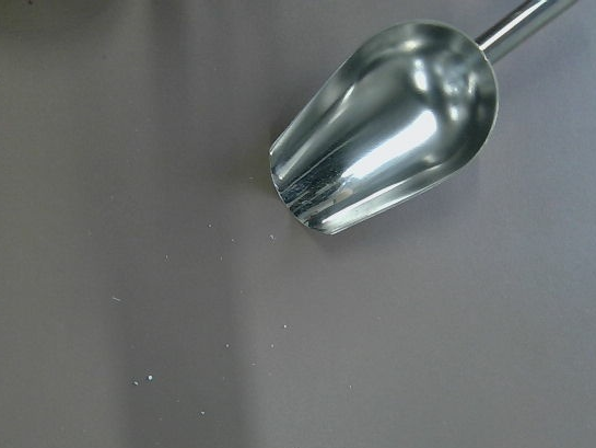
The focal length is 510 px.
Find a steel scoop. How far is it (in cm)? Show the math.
Pixel: (388, 125)
Opposite edges: (368, 41), (477, 151)
Apparent size = sqrt((477 - 368)**2 + (151 - 41)**2) = 155 px
True size ~ 9.5 cm
Depth = focal length * true size / apparent size = 510 * 9.5 / 155 = 31.3 cm
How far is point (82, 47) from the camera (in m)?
0.351
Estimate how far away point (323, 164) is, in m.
0.318
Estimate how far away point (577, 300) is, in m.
0.342
